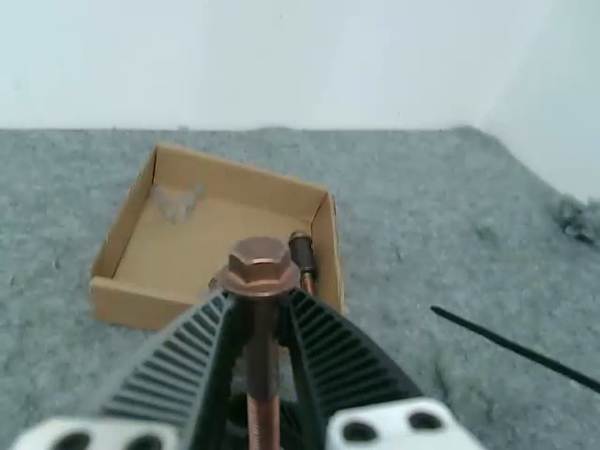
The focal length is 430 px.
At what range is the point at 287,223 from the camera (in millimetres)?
479

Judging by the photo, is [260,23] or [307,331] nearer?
[307,331]

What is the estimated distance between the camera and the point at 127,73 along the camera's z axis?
473mm

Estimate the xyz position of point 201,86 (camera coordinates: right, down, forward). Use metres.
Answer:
(-0.113, -0.168, 0.522)

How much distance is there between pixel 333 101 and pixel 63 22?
1.160ft

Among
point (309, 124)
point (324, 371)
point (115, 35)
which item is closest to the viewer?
point (324, 371)

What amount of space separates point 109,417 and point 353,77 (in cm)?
60.0

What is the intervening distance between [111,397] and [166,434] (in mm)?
18

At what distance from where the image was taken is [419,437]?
6.8 centimetres

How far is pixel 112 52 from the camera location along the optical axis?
1.484 ft

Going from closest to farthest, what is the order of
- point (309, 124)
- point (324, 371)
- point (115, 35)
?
point (324, 371) → point (115, 35) → point (309, 124)

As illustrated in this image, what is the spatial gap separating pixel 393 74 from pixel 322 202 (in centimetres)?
28.4

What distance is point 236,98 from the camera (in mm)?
555

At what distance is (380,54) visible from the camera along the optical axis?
601mm

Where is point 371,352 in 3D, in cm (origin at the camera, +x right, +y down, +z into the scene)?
(1.7, 2.8, 9.2)

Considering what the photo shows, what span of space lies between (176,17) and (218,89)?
100mm

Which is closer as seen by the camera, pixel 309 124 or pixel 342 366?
pixel 342 366

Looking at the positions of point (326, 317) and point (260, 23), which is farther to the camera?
point (260, 23)

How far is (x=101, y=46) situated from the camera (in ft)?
1.456

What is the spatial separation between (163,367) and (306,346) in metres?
0.031

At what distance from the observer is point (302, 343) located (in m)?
0.099

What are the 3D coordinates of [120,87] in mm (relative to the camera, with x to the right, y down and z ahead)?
(-195, -154, 483)

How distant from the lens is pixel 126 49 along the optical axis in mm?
455
